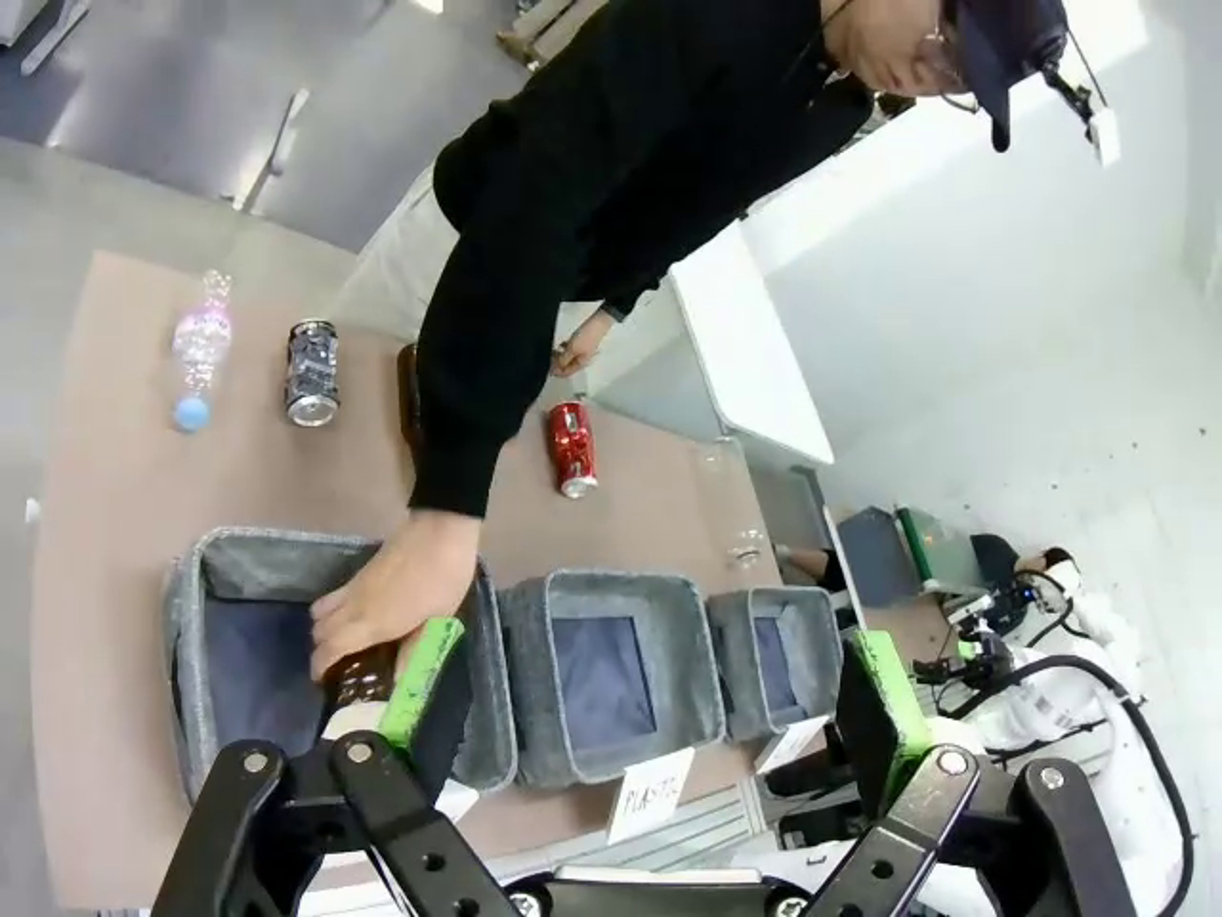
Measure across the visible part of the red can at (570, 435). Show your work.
True size ≈ 13.8 cm
Edge pixels: (567, 401), (577, 496)
Apparent size = √((577 - 567)² + (496 - 401)²) = 96 px
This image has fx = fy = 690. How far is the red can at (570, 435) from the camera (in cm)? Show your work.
Distance from the camera = focal length · true size / apparent size = 690 · 13.8 / 96 = 99.2 cm
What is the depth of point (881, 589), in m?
1.99
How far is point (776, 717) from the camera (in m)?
1.07
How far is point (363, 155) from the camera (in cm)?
219.8
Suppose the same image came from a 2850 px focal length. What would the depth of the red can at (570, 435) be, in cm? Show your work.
Distance from the camera = focal length · true size / apparent size = 2850 · 13.8 / 96 = 409.7 cm
